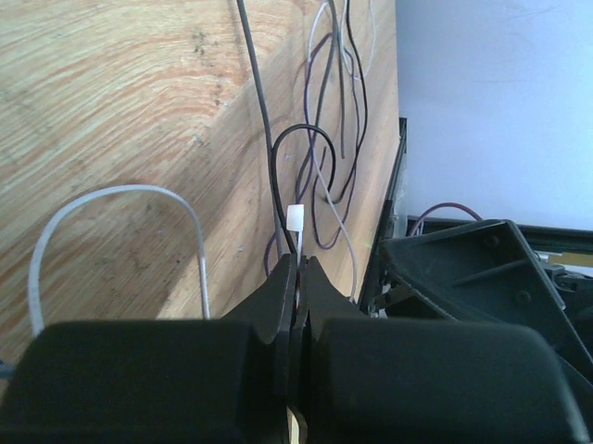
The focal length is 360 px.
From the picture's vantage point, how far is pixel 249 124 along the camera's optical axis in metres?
0.174

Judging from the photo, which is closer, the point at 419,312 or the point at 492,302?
the point at 492,302

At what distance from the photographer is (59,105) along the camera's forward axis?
8.9 cm

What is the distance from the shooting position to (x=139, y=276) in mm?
119

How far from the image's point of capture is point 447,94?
25.14 inches

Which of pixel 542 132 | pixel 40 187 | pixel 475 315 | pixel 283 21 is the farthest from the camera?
pixel 542 132

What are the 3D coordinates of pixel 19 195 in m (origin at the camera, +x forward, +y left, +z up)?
(0.083, 0.064, 0.006)

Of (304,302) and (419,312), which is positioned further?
(419,312)

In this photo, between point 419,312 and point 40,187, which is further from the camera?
point 419,312

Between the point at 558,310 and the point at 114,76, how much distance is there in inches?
7.80

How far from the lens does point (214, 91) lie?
0.477 ft

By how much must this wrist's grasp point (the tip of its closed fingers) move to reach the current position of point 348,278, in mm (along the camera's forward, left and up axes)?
(248, -63, -43)

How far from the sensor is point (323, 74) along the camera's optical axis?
26.2 cm

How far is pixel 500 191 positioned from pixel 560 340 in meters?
0.675

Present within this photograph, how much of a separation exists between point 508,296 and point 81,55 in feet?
0.626

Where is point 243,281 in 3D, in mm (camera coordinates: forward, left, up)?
(183, 27, -29)

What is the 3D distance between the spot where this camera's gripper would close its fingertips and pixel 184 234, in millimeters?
40

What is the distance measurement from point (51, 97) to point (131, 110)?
2.4cm

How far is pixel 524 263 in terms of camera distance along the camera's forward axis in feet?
0.565

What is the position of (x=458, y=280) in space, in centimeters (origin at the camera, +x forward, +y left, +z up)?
(15.8, -7.1, -2.5)

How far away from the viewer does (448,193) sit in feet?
2.625

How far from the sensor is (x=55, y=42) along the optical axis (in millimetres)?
87

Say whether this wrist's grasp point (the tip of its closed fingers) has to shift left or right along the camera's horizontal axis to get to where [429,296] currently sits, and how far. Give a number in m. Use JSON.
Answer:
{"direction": "right", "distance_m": 0.060}

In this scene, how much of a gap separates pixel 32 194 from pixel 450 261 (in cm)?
15.5

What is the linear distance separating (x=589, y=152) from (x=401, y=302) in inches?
24.39

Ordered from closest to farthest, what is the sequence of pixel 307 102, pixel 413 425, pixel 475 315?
pixel 413 425 → pixel 475 315 → pixel 307 102

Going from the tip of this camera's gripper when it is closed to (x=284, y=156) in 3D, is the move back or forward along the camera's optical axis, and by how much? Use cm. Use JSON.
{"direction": "forward", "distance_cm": 6.4}
